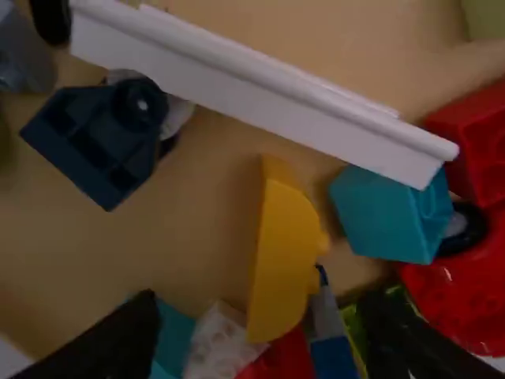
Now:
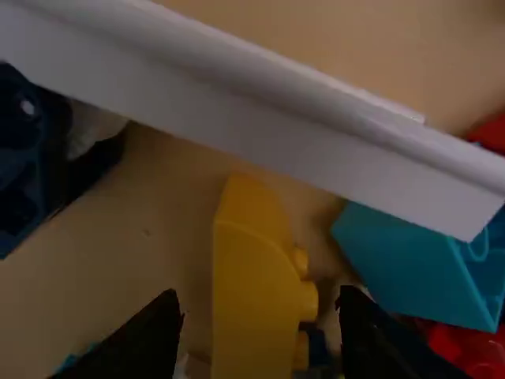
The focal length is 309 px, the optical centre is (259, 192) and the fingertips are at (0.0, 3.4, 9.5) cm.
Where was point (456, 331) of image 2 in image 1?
[420, 268]
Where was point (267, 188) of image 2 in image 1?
[283, 163]
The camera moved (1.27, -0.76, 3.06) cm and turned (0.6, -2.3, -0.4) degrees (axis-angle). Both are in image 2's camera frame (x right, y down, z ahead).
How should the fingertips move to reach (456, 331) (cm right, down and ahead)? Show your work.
Match in image 1: (420, 268)
Lens distortion: small
Without the rotation = (420, 268) rotated by (-0.6, 2.3, 0.4) degrees = (436, 274)
Disparity in y = 274 - 331 = -57 px
Pixels from centre = 274 - 192 = 82 px
Depth = (focal length × move down - pixels from centre × move ahead) / disparity = (309 × (-0.76) - 82 × 3.06) / (-57) = (-234.84 - 250.92) / (-57) = -485.76 / (-57) = 8.5 cm
Right of the camera = (x - centre x) × depth / focal length = (456 - 259) × 8.5 / 309 = 5.4 cm
Down from the camera = (y - centre y) × depth / focal length = (331 - 192) × 8.5 / 309 = 3.8 cm
Offset = (right, down, depth) - fingertips = (5.4, 3.8, 8.5) - (0.0, 3.4, 9.5) = (5.4, 0.4, -1.0) cm
Between the fingers? no
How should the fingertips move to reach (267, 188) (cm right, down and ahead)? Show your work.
Match in image 1: (283, 163)
Lens distortion: small
Without the rotation = (283, 163) rotated by (-0.6, 2.3, 0.4) degrees = (296, 166)
Disparity in x = 296 - 267 = 29 px
Pixels from centre = 296 - 259 = 37 px
Depth = (focal length × move right - pixels from centre × move ahead) / disparity = (309 × 1.27 - 37 × 3.06) / 29 = (392.43 - 113.22) / 29 = 279.21 / 29 = 9.6 cm
Right of the camera = (x - centre x) × depth / focal length = (267 - 259) × 9.6 / 309 = 0.2 cm
Down from the camera = (y - centre y) × depth / focal length = (188 - 192) × 9.6 / 309 = -0.1 cm
Offset = (right, down, depth) - fingertips = (0.2, -0.1, 9.6) - (0.0, 3.4, 9.5) = (0.2, -3.5, 0.1) cm
Between the fingers? no
